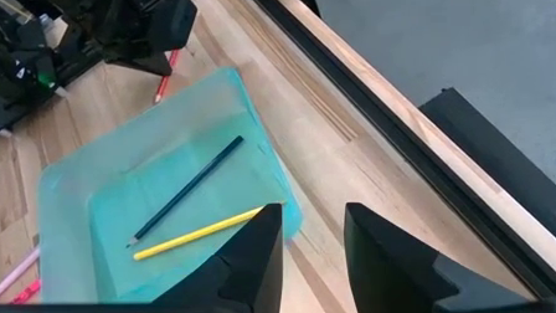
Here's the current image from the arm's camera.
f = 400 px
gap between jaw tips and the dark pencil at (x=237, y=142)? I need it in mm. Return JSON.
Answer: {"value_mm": 361}
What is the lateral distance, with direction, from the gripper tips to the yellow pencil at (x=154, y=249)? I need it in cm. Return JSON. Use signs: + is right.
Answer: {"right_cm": -14.6}
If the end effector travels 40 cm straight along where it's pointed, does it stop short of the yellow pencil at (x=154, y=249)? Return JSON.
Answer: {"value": false}
